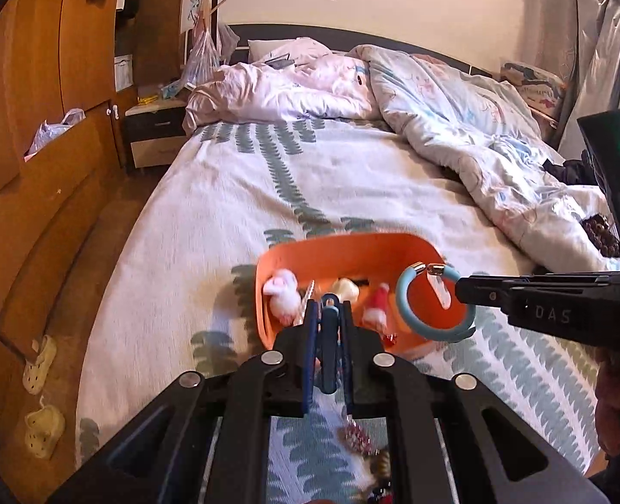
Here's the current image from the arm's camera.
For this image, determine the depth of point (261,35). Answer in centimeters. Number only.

116.5

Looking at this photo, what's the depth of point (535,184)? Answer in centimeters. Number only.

52.2

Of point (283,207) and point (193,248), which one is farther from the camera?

point (283,207)

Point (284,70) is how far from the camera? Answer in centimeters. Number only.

90.6

